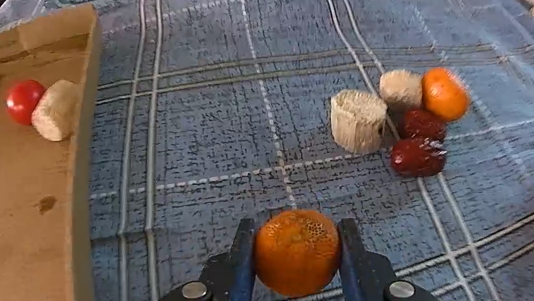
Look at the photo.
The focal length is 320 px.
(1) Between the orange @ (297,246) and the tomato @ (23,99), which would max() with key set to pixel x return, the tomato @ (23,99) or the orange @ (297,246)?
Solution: The orange
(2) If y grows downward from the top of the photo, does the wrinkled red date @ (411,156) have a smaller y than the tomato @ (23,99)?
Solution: No
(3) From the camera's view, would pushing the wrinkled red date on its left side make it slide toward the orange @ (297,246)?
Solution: No
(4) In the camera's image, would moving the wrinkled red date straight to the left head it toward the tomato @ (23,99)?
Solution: Yes
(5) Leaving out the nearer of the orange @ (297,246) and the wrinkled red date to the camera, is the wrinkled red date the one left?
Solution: Yes
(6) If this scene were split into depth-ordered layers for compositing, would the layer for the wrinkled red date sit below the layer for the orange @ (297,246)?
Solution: Yes
